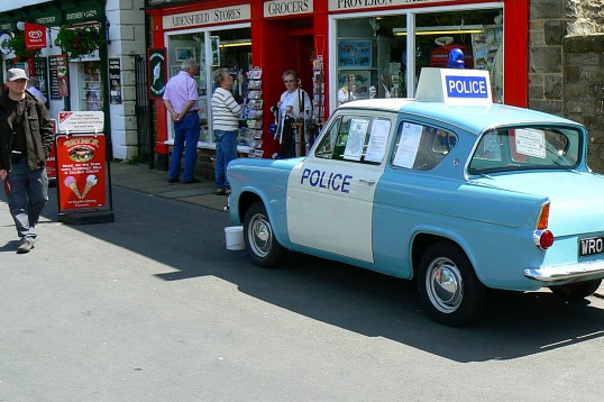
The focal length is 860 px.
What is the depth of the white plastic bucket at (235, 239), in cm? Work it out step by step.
Endpoints: (235, 225), (235, 250)
Actual size ≈ 25.5 cm
Size in the image = 250 - 225 = 25 px
Distance = focal length × actual size / size in the image = 860 × 25.5 / 25 = 877.2 cm
